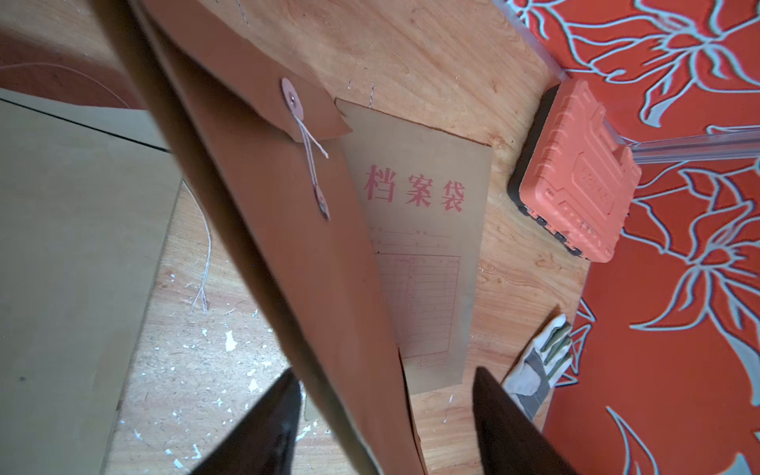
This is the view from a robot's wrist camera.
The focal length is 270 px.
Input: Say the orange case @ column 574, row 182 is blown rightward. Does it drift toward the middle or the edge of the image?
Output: the edge
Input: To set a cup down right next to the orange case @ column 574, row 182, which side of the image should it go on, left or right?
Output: right
